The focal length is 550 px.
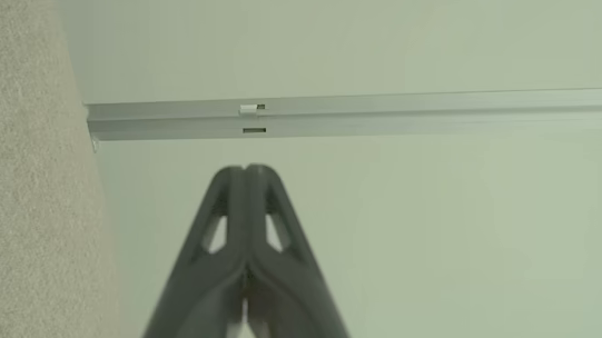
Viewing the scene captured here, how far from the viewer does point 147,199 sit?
86.8 centimetres

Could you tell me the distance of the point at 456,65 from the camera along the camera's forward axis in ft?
2.474

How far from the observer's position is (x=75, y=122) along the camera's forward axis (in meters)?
0.383

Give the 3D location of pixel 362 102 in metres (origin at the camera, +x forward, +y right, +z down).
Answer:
(0.779, 0.086, -0.095)

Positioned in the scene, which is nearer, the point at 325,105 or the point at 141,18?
the point at 141,18

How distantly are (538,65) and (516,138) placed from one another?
0.404 feet

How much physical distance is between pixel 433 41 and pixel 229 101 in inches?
11.16

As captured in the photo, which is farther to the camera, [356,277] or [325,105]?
[356,277]

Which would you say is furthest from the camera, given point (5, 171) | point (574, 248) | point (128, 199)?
point (574, 248)

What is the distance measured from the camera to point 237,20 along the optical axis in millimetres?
696

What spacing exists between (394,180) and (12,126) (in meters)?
0.670

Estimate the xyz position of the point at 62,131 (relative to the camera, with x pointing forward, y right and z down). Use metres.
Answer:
(0.348, -0.160, -0.026)

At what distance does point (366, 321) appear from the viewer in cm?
105.9

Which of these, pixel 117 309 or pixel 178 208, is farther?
pixel 178 208

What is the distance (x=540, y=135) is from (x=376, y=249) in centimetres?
31.0

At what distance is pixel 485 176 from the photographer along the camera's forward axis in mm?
877

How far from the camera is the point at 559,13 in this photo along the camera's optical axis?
72.0 cm

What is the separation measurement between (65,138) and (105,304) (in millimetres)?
151

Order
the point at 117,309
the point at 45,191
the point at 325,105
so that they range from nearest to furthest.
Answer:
the point at 45,191, the point at 117,309, the point at 325,105

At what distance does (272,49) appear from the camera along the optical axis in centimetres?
72.3

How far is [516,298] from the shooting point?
3.419ft

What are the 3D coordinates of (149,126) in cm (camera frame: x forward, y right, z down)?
(78.0, -22.2, -6.5)

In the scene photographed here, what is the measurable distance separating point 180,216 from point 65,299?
0.545 metres
